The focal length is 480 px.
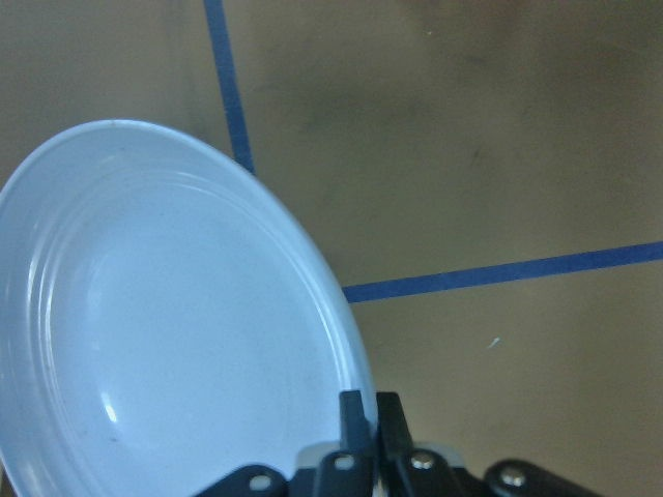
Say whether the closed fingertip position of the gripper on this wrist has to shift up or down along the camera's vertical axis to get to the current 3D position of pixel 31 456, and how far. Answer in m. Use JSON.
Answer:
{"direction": "down", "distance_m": 0.035}

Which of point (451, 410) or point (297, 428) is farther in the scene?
point (451, 410)

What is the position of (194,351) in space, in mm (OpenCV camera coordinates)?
(-49, 37, 171)

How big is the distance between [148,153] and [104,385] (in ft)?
0.321

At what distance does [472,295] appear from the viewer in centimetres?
26.6

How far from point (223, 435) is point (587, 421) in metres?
0.209

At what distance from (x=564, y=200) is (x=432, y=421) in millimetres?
144

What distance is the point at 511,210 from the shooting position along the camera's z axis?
0.848 feet

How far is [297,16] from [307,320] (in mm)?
180

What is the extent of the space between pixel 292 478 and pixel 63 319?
13.0 centimetres

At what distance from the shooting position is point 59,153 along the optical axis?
162 mm

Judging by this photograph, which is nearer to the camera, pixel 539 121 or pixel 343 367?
pixel 343 367

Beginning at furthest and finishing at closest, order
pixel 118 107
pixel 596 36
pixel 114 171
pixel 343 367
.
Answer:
pixel 118 107 > pixel 596 36 > pixel 114 171 > pixel 343 367

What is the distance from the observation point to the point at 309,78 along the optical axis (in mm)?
258

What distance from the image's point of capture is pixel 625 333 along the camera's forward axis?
0.860 feet

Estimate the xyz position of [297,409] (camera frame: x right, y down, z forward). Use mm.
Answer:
(-12, 53, 158)

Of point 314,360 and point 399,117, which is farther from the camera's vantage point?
point 399,117

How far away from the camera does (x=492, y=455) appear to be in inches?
10.97

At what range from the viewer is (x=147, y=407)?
18.7 centimetres

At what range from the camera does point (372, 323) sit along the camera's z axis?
0.273 m

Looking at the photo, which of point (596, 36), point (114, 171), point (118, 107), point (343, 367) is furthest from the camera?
point (118, 107)

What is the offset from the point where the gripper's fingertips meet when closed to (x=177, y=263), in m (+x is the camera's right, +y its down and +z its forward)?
(-0.065, -0.053, 0.005)

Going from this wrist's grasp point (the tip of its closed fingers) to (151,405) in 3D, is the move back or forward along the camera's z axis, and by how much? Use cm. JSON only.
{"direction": "forward", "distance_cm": 2.6}

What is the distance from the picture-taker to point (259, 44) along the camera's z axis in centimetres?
25.8

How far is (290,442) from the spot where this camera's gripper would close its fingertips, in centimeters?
2.8

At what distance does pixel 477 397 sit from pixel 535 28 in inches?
7.89

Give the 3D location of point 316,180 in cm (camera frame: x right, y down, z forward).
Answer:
(-0.9, -3.7, 26.6)
